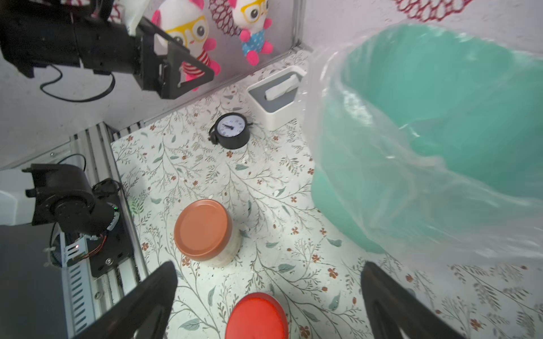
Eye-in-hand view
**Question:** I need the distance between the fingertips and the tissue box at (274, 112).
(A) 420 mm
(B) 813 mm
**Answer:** A

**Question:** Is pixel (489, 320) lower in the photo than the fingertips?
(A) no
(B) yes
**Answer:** B

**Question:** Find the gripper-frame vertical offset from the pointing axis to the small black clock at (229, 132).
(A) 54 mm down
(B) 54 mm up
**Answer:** A

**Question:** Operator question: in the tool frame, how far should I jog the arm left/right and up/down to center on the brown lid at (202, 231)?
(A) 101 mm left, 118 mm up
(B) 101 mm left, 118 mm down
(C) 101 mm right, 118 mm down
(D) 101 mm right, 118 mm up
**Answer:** B

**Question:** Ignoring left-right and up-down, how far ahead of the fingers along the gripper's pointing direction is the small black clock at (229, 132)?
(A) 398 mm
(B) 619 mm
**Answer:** A

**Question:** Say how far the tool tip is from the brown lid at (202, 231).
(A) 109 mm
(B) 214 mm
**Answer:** B

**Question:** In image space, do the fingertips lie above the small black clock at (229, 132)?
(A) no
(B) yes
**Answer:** A

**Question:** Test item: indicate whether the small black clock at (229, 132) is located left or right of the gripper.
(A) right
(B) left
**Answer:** B

